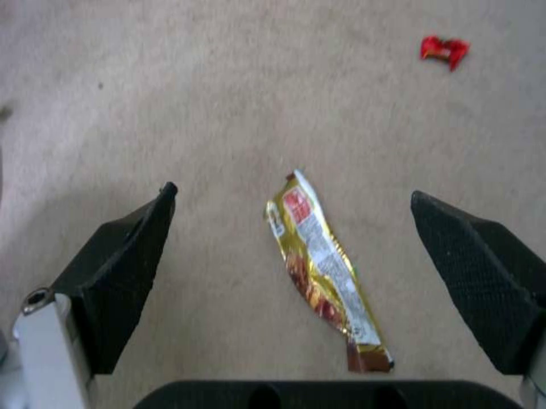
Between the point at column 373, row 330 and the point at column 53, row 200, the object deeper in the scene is the point at column 53, row 200.
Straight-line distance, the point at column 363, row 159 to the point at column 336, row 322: seventeen centimetres.
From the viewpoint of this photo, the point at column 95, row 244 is nine centimetres away.
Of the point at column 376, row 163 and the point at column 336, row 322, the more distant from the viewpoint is the point at column 376, row 163.
